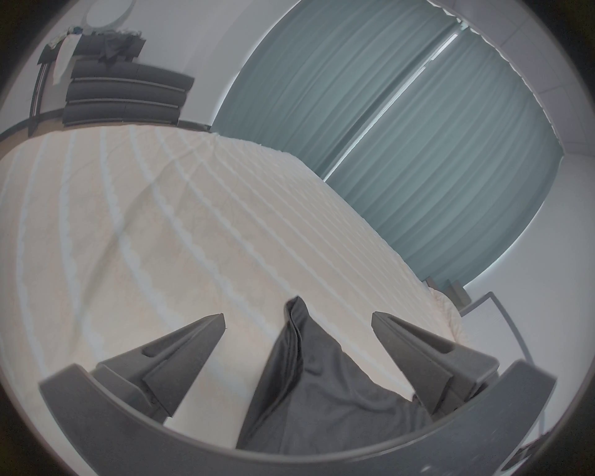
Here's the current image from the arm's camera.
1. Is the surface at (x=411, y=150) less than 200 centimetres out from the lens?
yep
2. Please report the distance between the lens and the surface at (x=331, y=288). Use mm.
about 317 millimetres
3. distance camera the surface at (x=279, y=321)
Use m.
about 0.199 metres
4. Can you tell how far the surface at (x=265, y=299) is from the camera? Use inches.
about 8.3 inches
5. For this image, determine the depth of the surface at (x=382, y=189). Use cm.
about 122.3 centimetres
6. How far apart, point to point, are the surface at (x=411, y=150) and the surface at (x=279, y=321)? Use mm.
about 1493 millimetres
